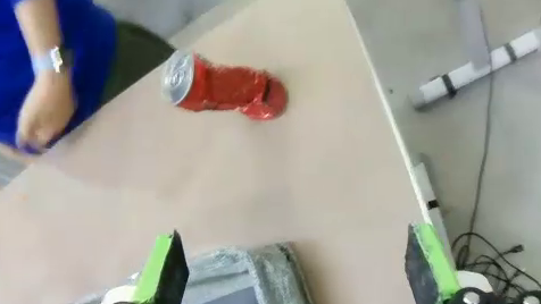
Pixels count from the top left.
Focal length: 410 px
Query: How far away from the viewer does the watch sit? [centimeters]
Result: 53.5
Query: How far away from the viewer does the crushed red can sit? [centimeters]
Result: 34.5
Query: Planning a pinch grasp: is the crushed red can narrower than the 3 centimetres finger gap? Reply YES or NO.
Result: NO
